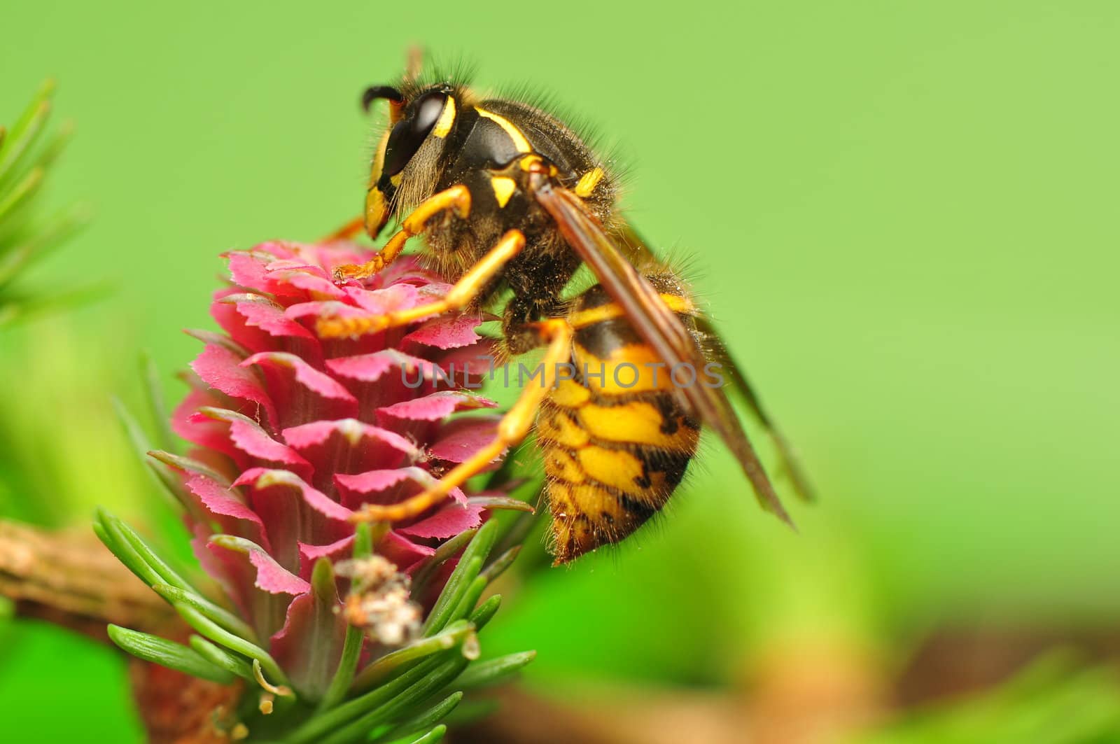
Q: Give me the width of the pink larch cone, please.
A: 0.8 centimeters
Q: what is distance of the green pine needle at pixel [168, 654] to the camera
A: 3.6 centimeters
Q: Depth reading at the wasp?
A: 4.6 centimeters
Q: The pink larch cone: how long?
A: 1.1 centimeters
